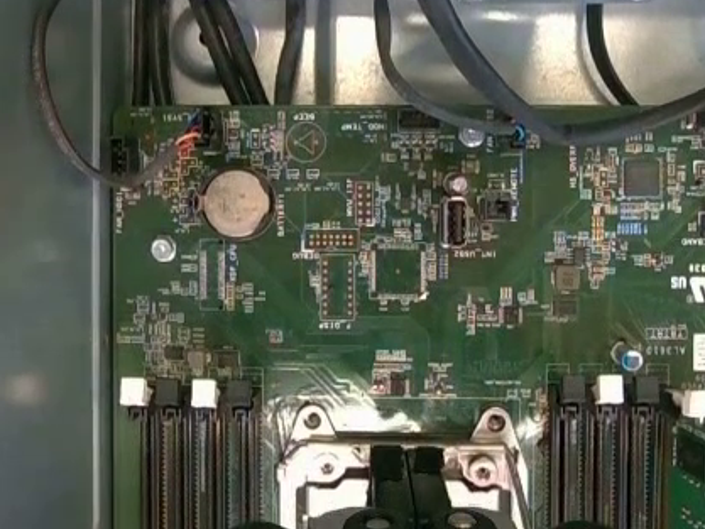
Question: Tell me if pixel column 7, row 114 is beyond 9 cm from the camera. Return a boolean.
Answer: true

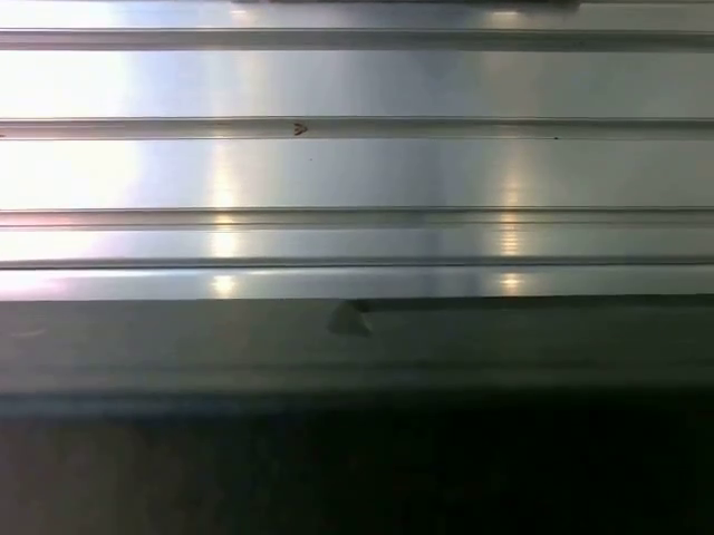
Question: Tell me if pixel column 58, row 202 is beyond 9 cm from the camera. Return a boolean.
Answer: true

